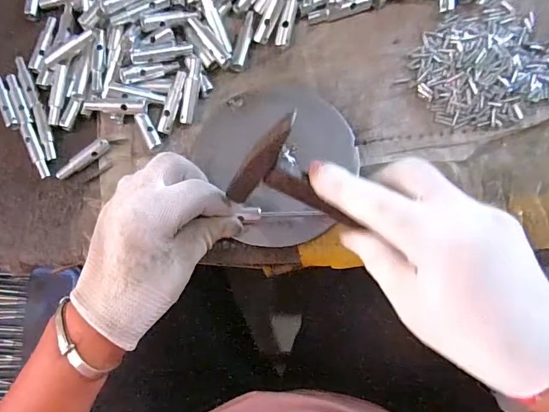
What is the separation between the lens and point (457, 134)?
0.35 meters

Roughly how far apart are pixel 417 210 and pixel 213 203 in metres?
0.13

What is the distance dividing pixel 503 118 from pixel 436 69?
0.06 m

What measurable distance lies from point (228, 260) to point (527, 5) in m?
0.30

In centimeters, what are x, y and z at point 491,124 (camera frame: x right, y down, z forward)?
(15.9, -5.9, 35.5)

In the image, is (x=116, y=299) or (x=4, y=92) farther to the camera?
(x=4, y=92)

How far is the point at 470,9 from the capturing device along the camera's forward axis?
368 millimetres

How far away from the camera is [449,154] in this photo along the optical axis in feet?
1.15

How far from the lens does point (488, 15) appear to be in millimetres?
365

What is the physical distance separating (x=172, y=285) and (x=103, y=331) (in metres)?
0.05

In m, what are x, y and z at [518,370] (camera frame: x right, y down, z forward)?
(0.119, 0.084, 0.227)

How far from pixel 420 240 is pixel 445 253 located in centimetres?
1.3

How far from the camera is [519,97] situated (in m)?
0.35

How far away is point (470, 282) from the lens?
0.741ft

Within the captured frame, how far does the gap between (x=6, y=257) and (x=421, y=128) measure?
64.1cm

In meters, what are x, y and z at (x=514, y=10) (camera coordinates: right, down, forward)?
(0.177, -0.146, 0.369)

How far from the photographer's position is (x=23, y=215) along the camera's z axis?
64.5 cm

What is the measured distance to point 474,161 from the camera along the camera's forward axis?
1.144 ft

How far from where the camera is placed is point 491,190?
13.52 inches

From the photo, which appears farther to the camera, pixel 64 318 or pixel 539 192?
pixel 539 192
